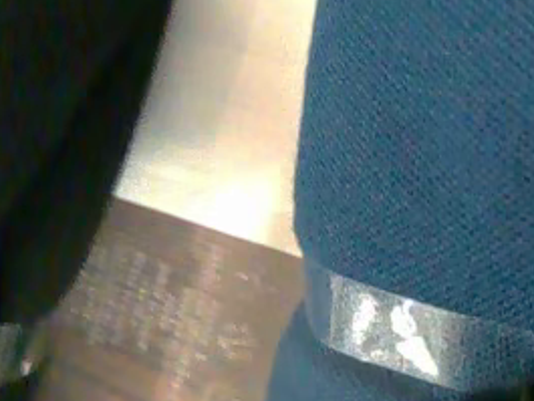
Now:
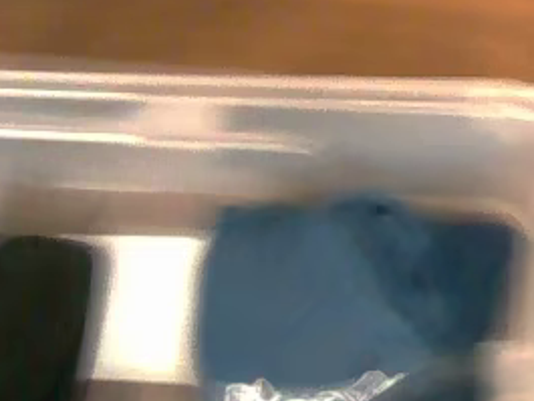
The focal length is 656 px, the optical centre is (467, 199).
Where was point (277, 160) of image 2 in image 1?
out of view
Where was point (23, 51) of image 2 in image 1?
out of view
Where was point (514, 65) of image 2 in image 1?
out of view
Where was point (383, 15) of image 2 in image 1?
out of view
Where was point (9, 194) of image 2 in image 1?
out of view
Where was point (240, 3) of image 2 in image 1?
out of view
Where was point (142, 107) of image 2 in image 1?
out of view
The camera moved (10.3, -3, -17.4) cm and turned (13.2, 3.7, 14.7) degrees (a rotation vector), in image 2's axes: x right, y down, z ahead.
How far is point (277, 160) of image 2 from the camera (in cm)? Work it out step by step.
In image 1: out of view, so can't triangulate
Estimated depth: about 32.6 cm
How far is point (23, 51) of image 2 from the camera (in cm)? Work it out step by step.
In image 1: out of view, so can't triangulate
Estimated depth: about 35.2 cm
